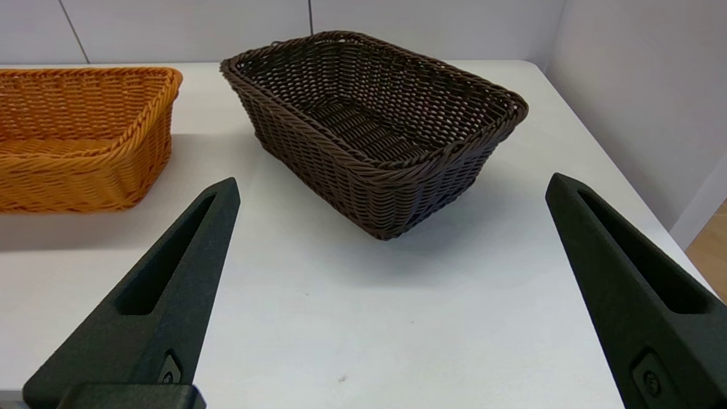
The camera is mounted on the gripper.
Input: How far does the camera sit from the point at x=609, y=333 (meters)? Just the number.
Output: 0.092
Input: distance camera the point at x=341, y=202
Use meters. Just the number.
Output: 0.388
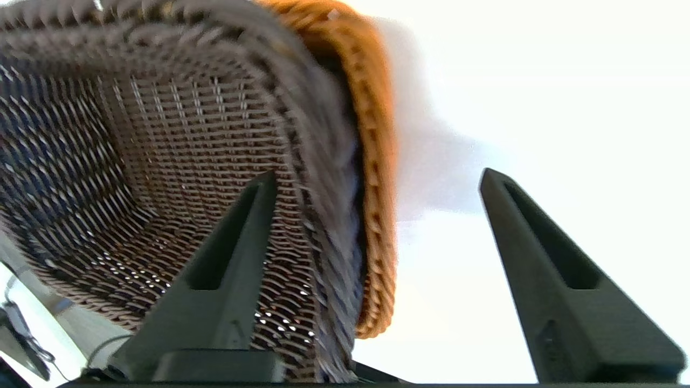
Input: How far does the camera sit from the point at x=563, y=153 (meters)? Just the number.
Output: 0.194
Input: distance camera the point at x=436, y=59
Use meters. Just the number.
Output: 0.201
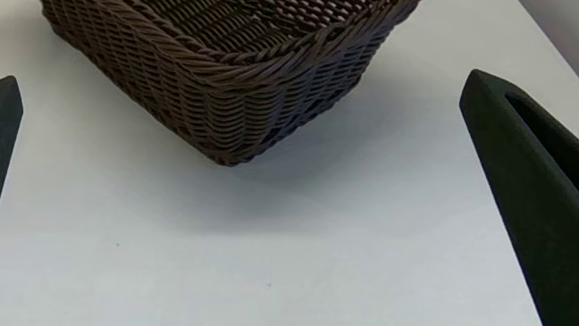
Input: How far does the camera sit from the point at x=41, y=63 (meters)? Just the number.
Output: 0.438
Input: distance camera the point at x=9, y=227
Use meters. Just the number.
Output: 0.323
